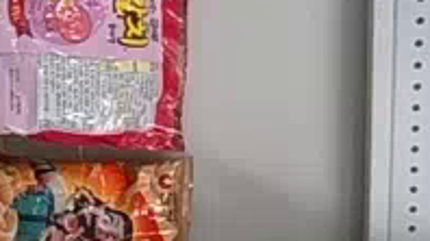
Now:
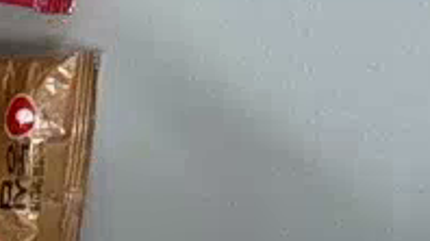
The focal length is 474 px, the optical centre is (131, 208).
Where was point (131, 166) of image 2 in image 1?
[209, 205]
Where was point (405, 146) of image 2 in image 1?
[307, 182]
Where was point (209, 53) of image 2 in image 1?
[236, 159]
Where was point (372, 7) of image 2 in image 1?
[289, 141]
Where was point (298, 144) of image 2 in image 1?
[273, 187]
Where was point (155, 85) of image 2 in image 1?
[216, 173]
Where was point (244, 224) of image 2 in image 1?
[258, 219]
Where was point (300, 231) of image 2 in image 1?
[278, 217]
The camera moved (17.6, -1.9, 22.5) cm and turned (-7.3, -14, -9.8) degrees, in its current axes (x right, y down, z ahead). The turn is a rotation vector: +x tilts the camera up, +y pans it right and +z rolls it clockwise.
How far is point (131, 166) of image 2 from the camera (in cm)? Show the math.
Same point in image 1: (209, 205)
Lens distortion: small
Corrected for the turn = (209, 205) rotated by (7.3, 14, 9.8) degrees = (341, 167)
Parallax in x = 341 - 131 = 210 px
Pixels from centre = 341 - 131 = 210 px
Depth = (focal length * move right - pixels from centre * move ahead) / parallax = (474 * 17.6 - 210 * 22.5) / 210 = (8342.4 - 4725) / 210 = 3617.4 / 210 = 17.2 cm
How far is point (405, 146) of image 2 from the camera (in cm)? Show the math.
Same point in image 1: (307, 182)
Lens distortion: small
Corrected for the turn = (307, 182) rotated by (7.3, 14, 9.8) degrees = (466, 159)
Parallax in x = 466 - 405 = 61 px
Pixels from centre = 466 - 131 = 335 px
Depth = (focal length * move right - pixels from centre * move ahead) / parallax = (474 * 17.6 - 335 * 22.5) / 61 = (8342.4 - 7537.5) / 61 = 804.9 / 61 = 13.2 cm
